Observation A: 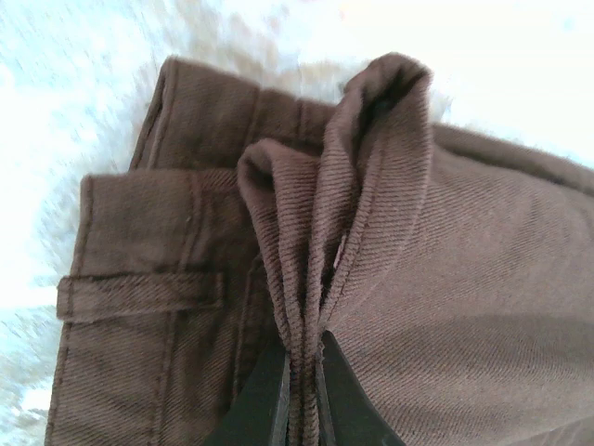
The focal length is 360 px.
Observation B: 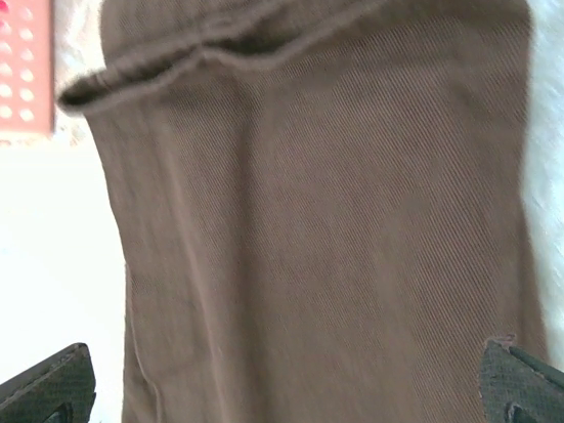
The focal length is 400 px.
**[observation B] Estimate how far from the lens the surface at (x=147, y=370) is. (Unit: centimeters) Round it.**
That's 25 cm.

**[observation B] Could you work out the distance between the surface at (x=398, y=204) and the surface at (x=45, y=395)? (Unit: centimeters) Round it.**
Roughly 14 cm in a straight line.

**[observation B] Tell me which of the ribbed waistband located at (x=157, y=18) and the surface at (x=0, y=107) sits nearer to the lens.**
The ribbed waistband located at (x=157, y=18) is closest.

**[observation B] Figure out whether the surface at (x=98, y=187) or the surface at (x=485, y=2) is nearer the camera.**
It looks like the surface at (x=485, y=2) is nearer.

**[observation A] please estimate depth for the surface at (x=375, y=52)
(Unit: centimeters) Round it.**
It's roughly 17 cm from the lens.

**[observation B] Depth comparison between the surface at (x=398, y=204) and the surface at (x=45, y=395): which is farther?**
It would be the surface at (x=398, y=204).

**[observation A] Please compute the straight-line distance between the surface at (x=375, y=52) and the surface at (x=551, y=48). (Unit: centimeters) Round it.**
roughly 12 cm

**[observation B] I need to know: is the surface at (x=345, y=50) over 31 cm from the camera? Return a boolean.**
False

